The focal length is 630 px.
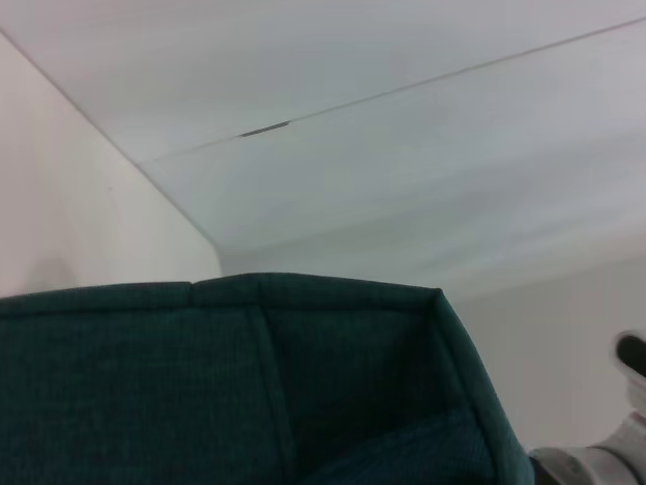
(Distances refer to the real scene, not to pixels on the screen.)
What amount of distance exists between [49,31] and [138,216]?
0.192 meters

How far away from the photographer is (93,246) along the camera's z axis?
449mm

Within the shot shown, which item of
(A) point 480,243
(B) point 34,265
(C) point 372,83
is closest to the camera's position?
(B) point 34,265

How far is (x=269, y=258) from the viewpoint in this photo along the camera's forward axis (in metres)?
0.902

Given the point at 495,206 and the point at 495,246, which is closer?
the point at 495,206

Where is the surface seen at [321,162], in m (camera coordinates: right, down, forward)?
(-0.002, -0.083, 0.648)

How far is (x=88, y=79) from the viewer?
1.485 ft

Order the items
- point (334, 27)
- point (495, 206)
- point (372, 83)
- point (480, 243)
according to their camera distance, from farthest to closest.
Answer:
point (480, 243)
point (495, 206)
point (372, 83)
point (334, 27)

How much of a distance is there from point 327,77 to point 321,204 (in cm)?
26.2

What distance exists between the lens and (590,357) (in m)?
1.510

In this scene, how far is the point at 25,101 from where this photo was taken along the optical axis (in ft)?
1.321

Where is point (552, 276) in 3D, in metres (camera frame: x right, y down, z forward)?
(0.524, 0.077, 1.455)

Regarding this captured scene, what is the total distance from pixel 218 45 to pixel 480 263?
85.5 cm

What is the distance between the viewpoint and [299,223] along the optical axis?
2.622ft

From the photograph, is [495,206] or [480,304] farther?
[480,304]

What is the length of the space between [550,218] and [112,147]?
28.02 inches

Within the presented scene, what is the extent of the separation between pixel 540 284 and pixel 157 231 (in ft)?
3.772

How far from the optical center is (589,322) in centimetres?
152.2

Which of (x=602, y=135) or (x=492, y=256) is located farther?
(x=492, y=256)

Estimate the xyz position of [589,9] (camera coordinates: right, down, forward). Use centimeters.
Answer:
(20.5, -17.9, 49.3)

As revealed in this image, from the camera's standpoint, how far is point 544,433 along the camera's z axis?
149.4 centimetres

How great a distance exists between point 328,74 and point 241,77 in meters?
0.070

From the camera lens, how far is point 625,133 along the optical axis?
0.734 m
